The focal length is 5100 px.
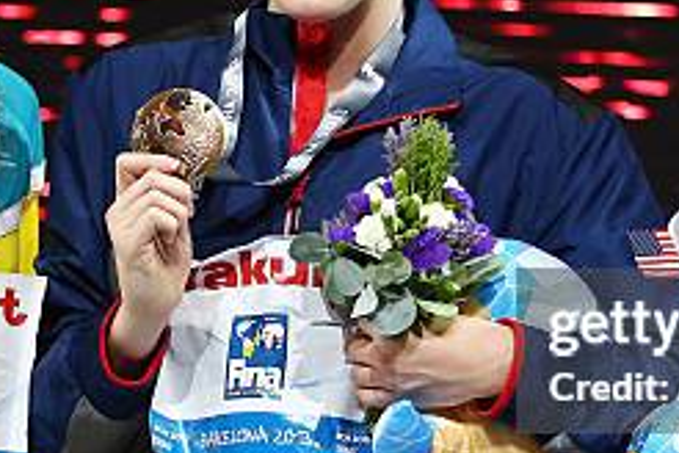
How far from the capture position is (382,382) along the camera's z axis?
5.05m

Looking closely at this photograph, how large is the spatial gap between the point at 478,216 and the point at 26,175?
2.35 ft

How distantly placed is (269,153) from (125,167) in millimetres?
293

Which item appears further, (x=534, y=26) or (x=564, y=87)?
(x=534, y=26)

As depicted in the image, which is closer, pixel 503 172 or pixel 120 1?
pixel 503 172

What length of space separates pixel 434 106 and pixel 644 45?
2.64 m

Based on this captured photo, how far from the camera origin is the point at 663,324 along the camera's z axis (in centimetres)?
525

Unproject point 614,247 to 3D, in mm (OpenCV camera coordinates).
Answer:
(284, 21, 5285)

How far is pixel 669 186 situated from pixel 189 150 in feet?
9.59

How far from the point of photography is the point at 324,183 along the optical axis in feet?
17.4

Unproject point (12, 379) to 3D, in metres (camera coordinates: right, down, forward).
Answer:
(-0.36, 0.17, 5.66)

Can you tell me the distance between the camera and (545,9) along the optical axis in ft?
25.9

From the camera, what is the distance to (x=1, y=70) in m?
5.96

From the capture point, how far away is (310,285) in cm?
526

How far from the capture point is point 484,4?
7902 mm

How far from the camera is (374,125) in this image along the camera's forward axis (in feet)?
17.5

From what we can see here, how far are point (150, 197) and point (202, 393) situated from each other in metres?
0.26

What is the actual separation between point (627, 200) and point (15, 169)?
77 centimetres

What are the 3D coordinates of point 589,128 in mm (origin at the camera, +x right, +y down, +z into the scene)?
(265, -104, 5404)

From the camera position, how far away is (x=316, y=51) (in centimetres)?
548

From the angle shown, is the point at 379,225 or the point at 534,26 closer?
the point at 379,225
